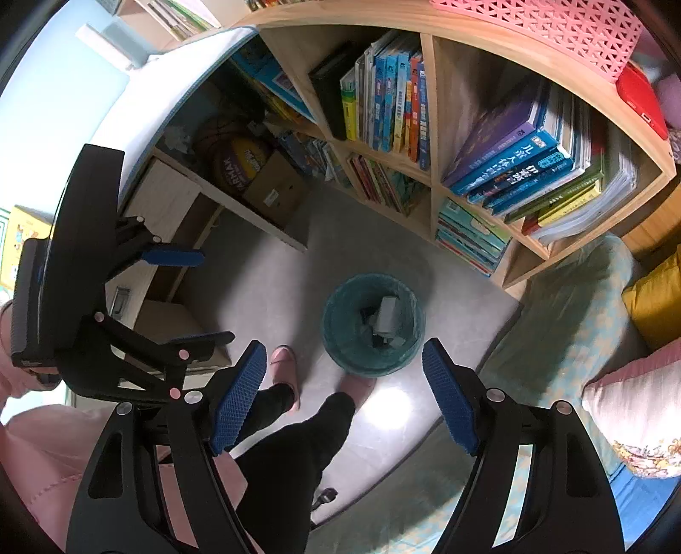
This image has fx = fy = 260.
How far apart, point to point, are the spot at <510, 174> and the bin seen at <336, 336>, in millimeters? 526
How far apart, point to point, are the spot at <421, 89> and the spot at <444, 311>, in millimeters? 649
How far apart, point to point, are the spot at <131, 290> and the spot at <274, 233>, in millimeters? 454
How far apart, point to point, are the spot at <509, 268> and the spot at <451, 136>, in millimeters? 531
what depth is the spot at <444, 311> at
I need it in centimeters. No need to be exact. 78
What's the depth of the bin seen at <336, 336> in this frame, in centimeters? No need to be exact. 65
